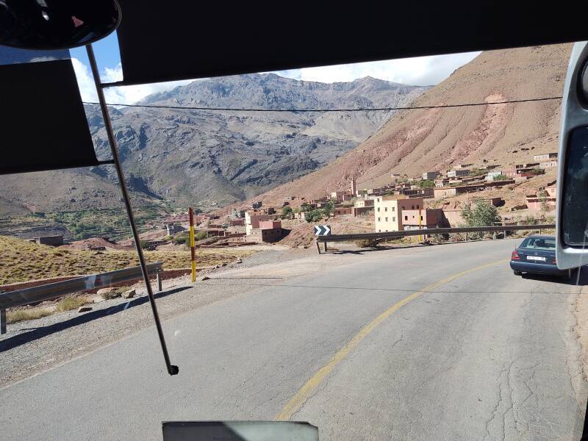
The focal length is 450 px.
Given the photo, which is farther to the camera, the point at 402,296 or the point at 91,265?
the point at 91,265

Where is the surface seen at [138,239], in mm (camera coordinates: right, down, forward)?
(-908, 109, 2646)

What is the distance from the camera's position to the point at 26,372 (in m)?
5.70

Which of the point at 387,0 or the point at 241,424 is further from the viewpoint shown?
the point at 241,424

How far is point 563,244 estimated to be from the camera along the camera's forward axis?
12.3 feet

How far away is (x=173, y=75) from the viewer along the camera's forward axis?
8.91 ft

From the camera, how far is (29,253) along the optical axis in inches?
826

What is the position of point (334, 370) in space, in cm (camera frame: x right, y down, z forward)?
(48, 176, 532)

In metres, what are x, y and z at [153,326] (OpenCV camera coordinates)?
(-2.34, 1.77, 7.54)

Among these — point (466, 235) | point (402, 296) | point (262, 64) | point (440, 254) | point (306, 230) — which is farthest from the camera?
point (306, 230)

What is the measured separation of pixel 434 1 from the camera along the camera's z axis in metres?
2.35

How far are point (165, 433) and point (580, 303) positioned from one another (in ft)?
27.5

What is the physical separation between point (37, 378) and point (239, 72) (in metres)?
4.73

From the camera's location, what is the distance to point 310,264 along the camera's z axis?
50.5ft

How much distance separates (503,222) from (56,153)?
4670 cm

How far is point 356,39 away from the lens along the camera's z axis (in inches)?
101

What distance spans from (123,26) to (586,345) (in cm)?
656

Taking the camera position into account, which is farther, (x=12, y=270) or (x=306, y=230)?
(x=306, y=230)

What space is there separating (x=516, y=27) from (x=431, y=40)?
0.44 meters

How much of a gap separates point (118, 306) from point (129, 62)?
8.16 m

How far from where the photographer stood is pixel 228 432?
300cm

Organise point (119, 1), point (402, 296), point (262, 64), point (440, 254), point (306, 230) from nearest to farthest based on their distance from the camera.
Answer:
point (119, 1) → point (262, 64) → point (402, 296) → point (440, 254) → point (306, 230)

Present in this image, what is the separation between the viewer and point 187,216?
41.2 m
